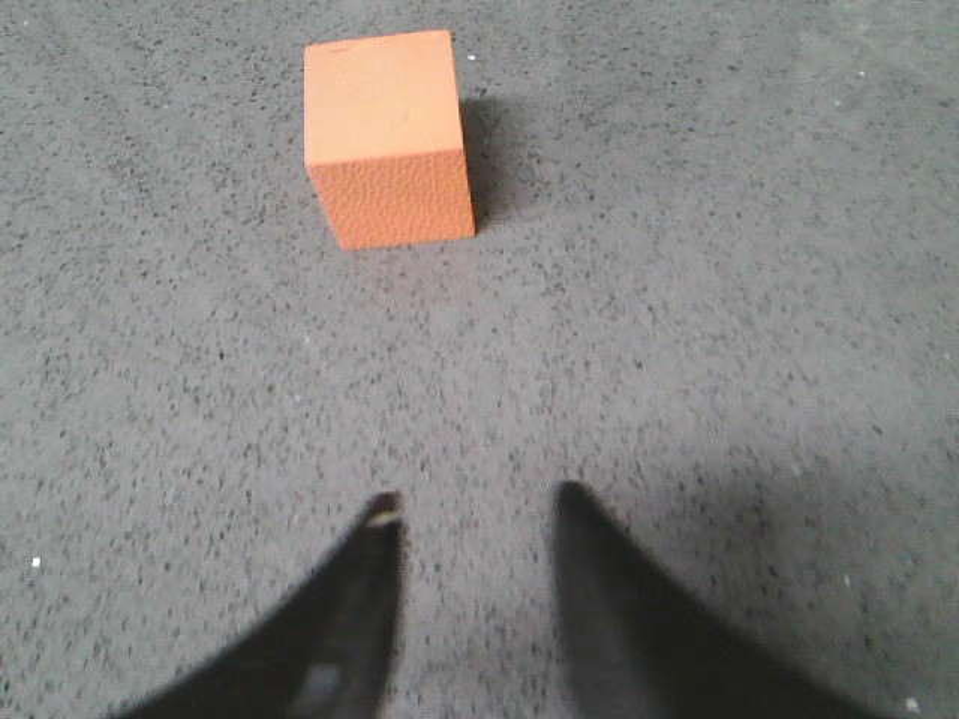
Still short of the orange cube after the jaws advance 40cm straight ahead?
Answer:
no
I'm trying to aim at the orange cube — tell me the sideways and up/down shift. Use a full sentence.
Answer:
To line the gripper up with the orange cube, it should move 4.0cm to the left and 5.9cm up.
